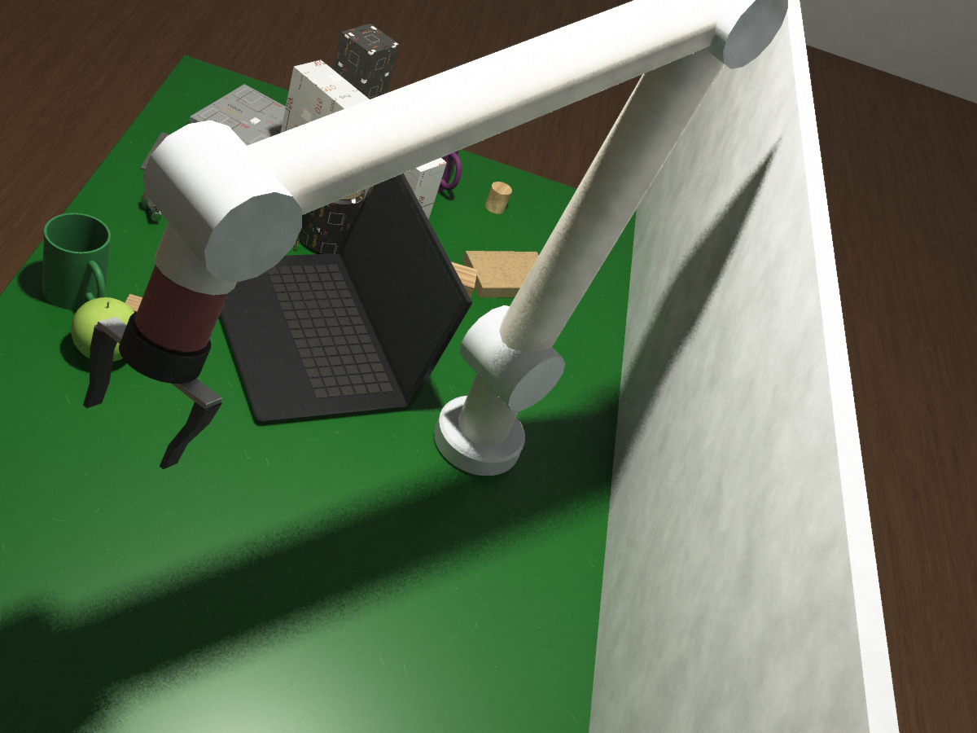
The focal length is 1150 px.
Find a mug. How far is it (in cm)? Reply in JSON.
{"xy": [75, 269], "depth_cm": 148.8}
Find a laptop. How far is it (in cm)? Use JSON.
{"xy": [348, 318], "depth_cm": 166.4}
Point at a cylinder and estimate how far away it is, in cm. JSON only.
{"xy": [498, 197], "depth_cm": 195.5}
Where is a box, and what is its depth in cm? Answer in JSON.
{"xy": [499, 271], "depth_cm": 182.8}
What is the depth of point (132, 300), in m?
1.53
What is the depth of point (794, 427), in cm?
97.9
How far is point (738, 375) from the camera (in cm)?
118.3
